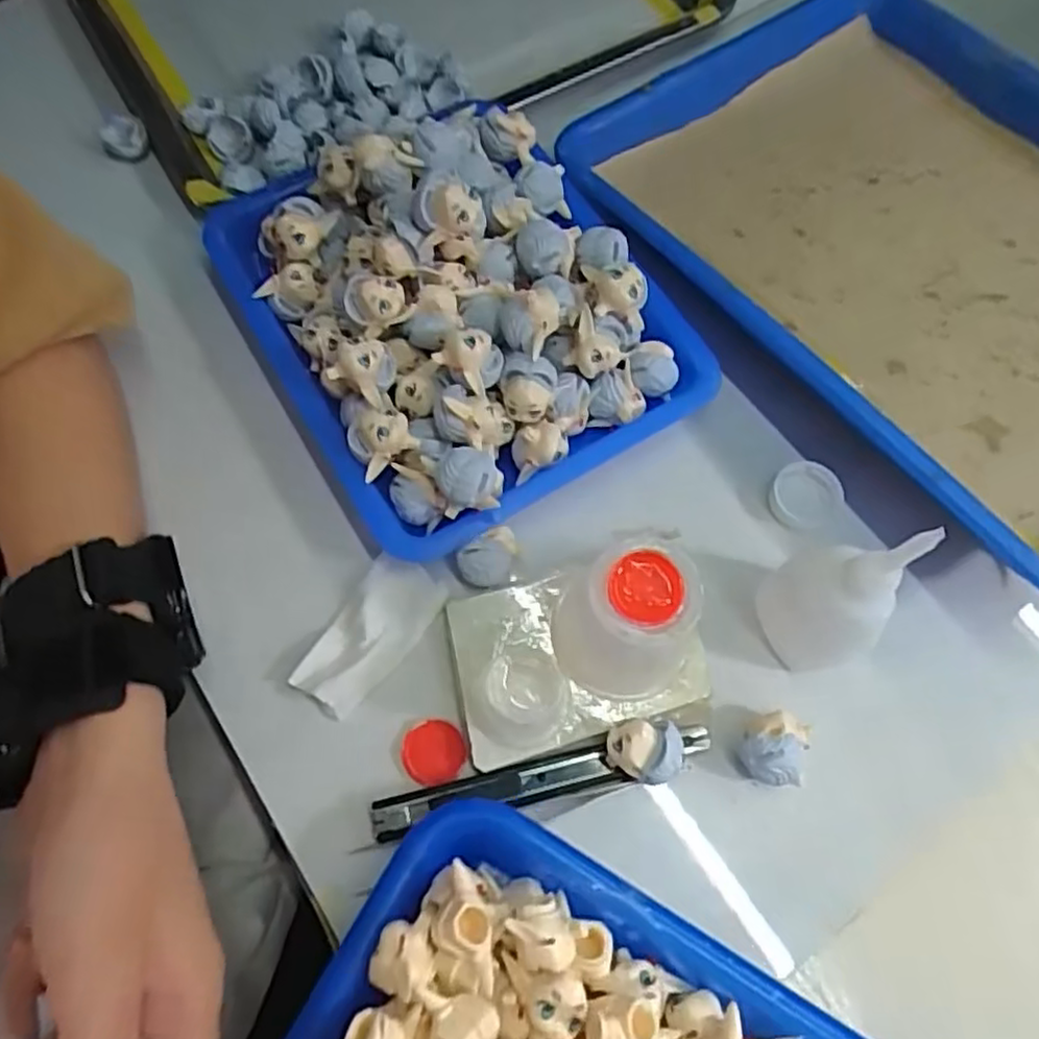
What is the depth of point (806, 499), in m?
0.324
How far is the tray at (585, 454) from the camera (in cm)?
32.9
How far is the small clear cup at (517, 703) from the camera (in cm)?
27.4
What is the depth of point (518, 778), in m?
0.278
